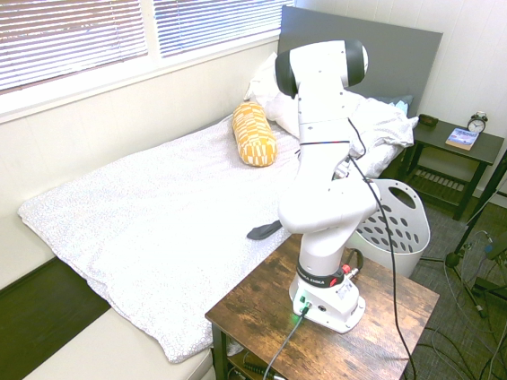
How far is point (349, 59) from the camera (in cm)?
77.1
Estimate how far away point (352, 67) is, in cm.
77.7
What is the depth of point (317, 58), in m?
0.783
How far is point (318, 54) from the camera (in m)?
0.784
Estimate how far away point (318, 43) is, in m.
0.800
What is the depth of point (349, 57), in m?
0.770
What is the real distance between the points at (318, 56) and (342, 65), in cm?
5.8
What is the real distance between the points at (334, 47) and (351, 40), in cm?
3.9
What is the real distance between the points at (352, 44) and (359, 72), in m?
0.060
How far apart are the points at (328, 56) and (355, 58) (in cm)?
5.8
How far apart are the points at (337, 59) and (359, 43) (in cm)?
6.2
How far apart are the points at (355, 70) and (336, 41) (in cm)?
7.9
